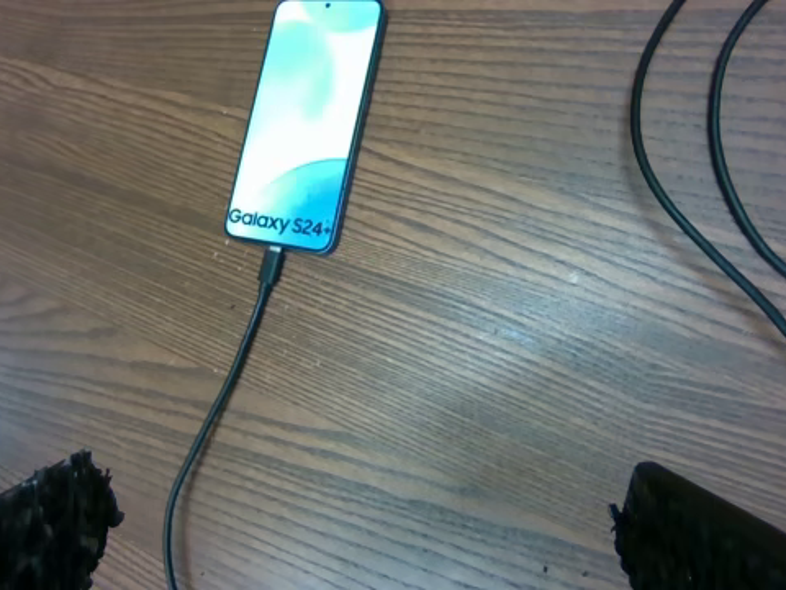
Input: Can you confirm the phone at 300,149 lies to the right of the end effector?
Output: nope
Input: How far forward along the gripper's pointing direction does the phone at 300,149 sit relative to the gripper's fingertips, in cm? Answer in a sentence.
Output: Only counting the approach direction, the phone at 300,149 is forward of the fingertip plane by 25 centimetres.
